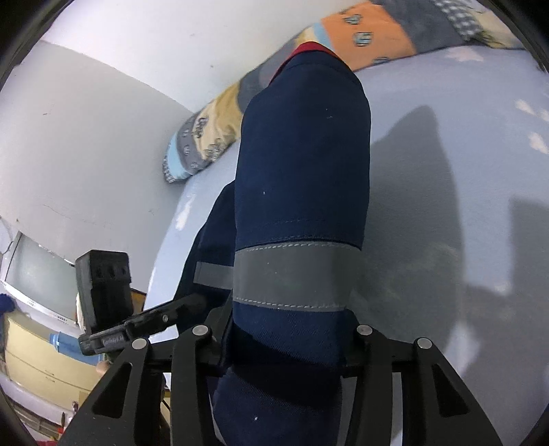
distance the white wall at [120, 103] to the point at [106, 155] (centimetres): 37.7
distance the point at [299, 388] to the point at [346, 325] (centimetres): 3.2
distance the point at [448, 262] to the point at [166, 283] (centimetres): 79.3
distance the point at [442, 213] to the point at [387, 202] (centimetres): 6.4
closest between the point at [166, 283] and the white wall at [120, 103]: point at [166, 283]
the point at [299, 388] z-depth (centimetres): 6.3
